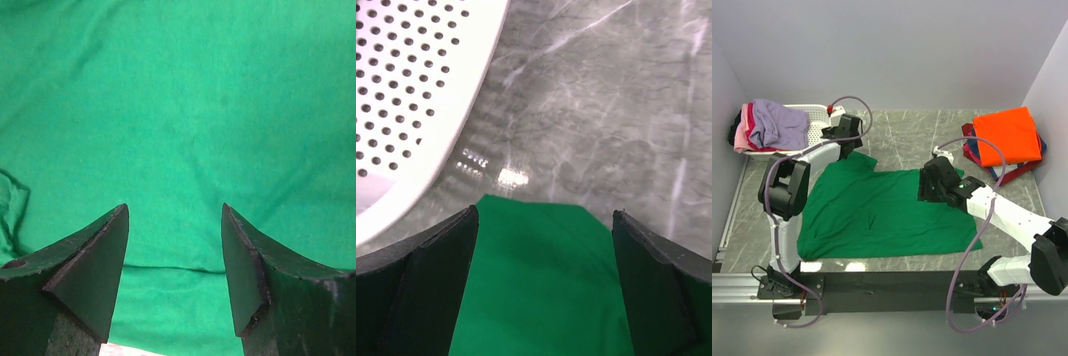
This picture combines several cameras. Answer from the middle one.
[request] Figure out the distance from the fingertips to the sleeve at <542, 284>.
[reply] 3 inches
